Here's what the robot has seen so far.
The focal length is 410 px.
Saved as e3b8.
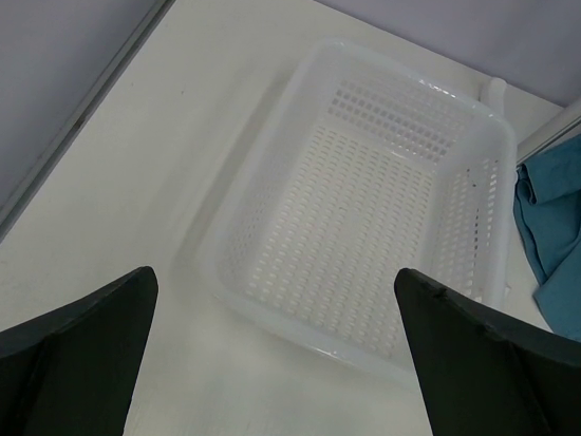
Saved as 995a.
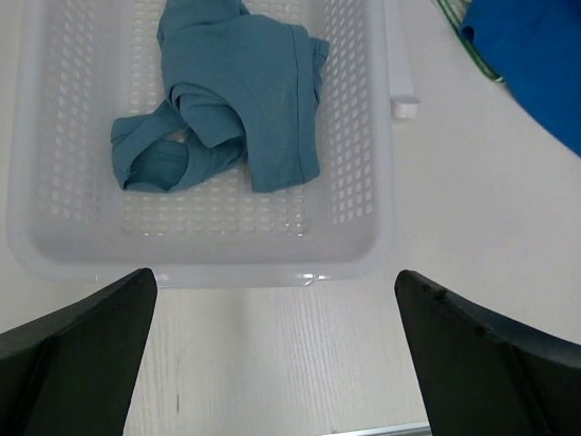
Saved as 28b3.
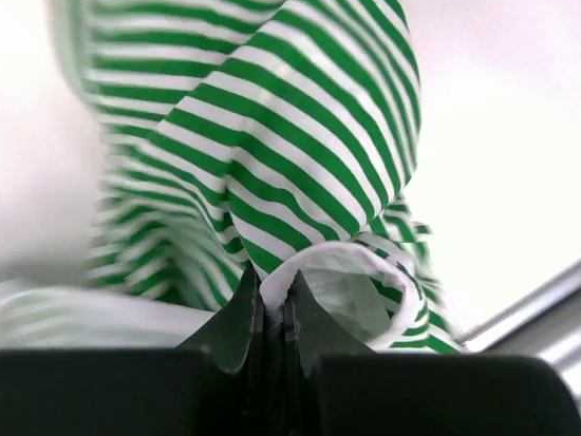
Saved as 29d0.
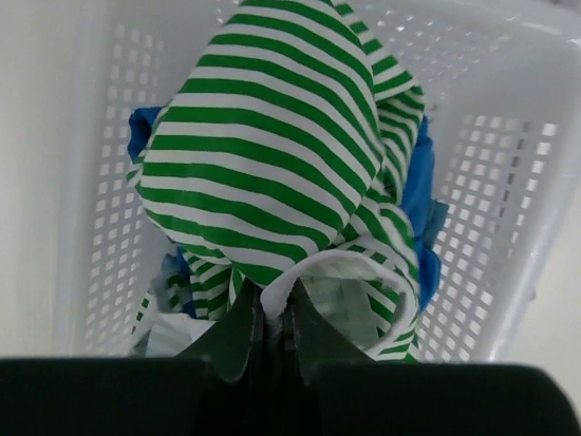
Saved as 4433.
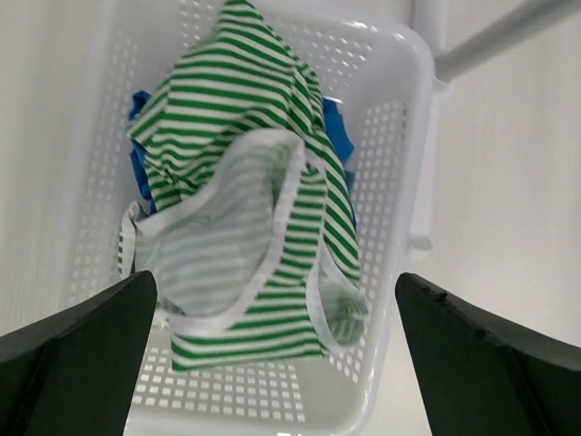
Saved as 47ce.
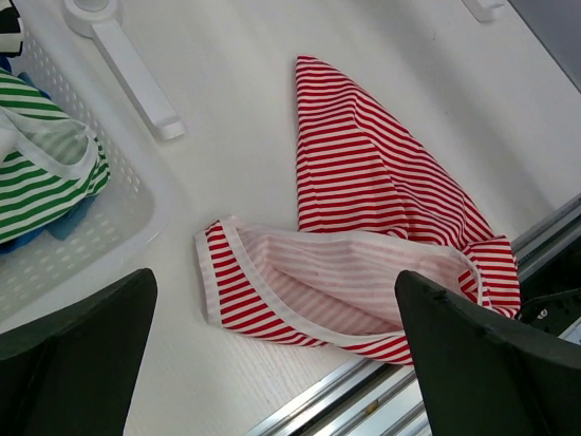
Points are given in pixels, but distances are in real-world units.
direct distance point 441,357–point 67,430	0.091 m
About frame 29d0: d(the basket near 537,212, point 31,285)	0.382 m
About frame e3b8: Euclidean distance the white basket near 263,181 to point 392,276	0.190 m
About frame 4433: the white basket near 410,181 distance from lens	0.336 m
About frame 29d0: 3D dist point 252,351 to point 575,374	0.430 m
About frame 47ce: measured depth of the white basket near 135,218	0.355 m
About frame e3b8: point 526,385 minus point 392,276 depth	-0.402 m
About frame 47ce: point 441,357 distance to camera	0.109 m
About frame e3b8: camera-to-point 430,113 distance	0.509 m
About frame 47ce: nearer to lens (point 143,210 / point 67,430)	point 67,430
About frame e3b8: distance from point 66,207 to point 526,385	0.446 m
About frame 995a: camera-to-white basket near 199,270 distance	0.274 m
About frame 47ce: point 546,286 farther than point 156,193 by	0.177 m
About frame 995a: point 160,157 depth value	0.370 m
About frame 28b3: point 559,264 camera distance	0.237 m
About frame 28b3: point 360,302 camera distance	0.161 m
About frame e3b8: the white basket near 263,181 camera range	0.405 m
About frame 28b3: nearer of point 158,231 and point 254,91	point 254,91
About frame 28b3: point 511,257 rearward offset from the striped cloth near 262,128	0.067 m
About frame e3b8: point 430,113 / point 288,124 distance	0.188 m
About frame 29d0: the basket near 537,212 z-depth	0.233 m
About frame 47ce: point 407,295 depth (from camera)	0.138 m
